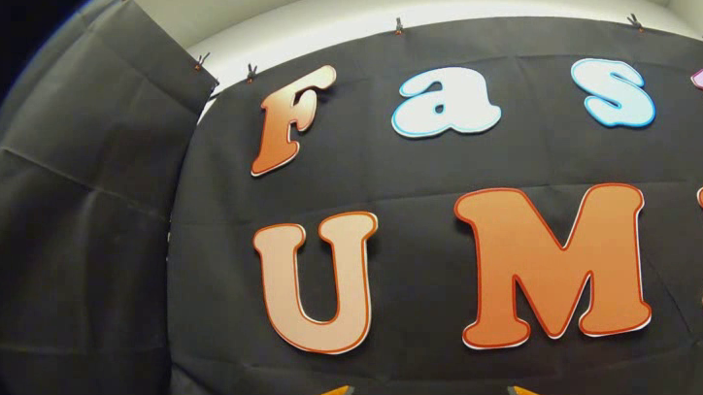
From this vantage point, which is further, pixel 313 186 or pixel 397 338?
pixel 313 186

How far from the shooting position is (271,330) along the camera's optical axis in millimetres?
667

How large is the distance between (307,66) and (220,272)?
74.1 centimetres

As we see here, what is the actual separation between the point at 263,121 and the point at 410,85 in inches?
17.28

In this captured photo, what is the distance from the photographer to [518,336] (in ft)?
1.448

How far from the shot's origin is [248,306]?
2.317 ft

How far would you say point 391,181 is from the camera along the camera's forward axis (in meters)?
0.657

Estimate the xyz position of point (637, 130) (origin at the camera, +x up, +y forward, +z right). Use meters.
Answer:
(0.210, 0.443, 0.581)

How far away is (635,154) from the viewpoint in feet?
1.419

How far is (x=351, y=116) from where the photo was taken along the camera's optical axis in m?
0.784

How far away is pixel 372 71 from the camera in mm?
829

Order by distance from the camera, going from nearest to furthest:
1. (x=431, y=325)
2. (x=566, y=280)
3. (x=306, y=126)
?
(x=566, y=280), (x=431, y=325), (x=306, y=126)

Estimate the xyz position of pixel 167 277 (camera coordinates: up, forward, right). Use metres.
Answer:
(-0.223, 0.782, -0.564)

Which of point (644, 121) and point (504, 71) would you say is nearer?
point (644, 121)

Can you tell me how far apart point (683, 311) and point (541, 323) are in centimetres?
32.8

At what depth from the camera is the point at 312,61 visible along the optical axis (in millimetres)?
940

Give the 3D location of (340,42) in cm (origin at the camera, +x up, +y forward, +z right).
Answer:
(64.8, 101.2, -8.0)

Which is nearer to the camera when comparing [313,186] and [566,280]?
[566,280]

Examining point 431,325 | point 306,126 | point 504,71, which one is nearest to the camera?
point 431,325

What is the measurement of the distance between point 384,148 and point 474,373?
57.2cm

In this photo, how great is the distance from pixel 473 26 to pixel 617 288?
862 millimetres

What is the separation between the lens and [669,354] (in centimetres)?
29.1

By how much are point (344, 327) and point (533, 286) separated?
0.391 metres
